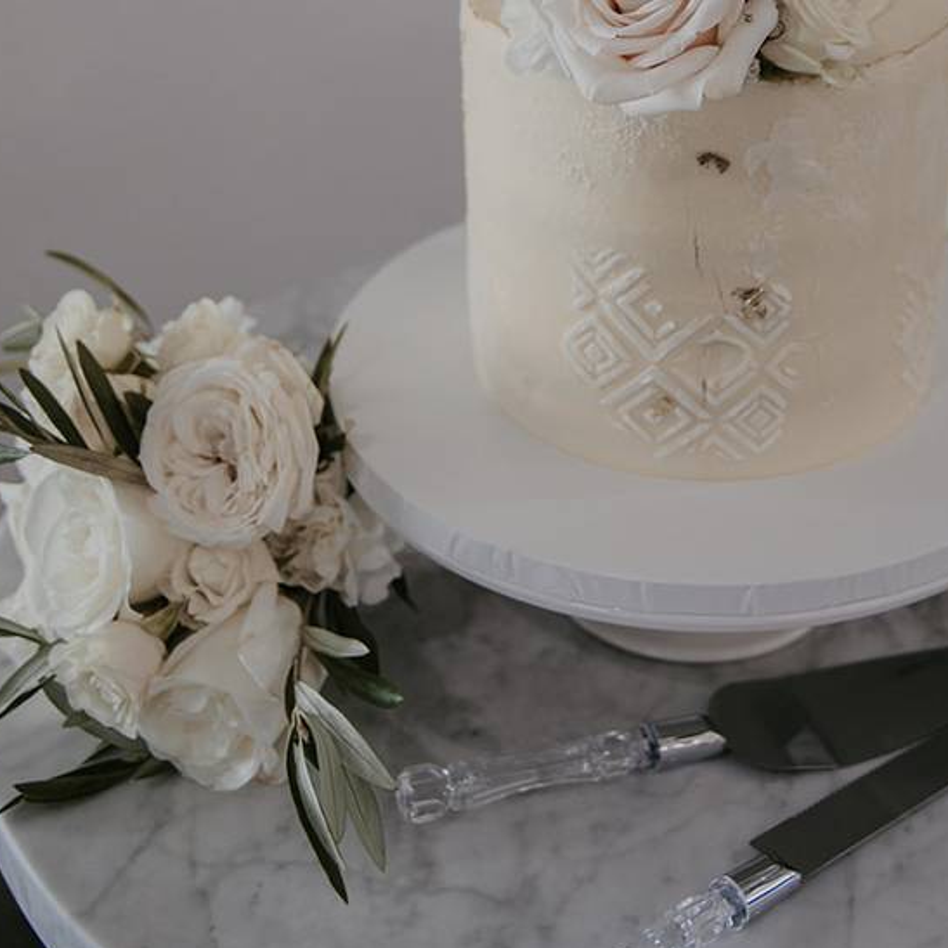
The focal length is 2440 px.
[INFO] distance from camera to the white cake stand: 88 centimeters
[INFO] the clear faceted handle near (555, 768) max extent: 13 centimeters
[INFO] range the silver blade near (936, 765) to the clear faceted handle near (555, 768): 15 centimeters
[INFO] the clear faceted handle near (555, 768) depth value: 94 centimeters
